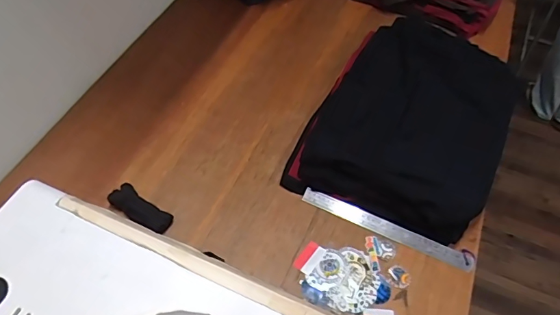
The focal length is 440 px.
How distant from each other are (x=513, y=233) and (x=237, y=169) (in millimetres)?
1311

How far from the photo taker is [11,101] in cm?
85.4

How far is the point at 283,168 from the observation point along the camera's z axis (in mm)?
898

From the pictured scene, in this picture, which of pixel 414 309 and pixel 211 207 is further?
pixel 211 207

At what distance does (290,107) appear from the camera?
99.9 centimetres

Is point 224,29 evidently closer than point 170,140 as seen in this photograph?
No

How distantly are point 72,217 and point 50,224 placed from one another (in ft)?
0.10

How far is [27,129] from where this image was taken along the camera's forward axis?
0.87 metres

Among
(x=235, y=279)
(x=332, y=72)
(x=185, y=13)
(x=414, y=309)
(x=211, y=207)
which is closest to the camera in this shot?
(x=235, y=279)

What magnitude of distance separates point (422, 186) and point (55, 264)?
596 mm

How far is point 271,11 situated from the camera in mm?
1155

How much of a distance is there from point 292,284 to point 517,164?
4.871 ft

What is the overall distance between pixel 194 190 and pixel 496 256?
130.5 cm

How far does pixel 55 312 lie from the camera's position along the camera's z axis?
0.55 metres

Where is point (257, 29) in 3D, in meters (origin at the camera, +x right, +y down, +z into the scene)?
(-0.058, -0.332, 1.134)

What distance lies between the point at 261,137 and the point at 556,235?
1401 mm

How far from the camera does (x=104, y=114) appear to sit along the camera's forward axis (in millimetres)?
980

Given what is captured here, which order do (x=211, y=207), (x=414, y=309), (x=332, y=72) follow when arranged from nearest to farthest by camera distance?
(x=414, y=309), (x=211, y=207), (x=332, y=72)

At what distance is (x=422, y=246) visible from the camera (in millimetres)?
796

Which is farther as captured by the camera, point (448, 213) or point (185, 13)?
point (185, 13)

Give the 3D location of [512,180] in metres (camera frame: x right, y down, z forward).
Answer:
(0.967, 0.095, 1.813)

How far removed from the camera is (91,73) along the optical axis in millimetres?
1028

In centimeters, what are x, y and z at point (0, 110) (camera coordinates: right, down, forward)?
(-53.4, -9.0, 83.2)
